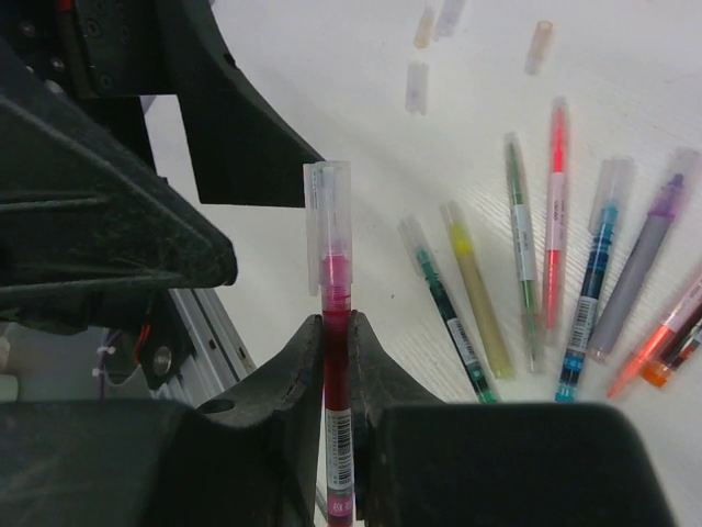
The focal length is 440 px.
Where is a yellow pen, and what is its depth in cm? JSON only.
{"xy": [490, 335], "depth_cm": 26.0}
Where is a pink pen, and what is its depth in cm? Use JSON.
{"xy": [554, 258], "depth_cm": 24.9}
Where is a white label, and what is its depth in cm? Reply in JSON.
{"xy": [340, 452], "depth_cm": 15.0}
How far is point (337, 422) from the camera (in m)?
0.149
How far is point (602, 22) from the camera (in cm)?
27.0
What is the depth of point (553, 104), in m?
0.276
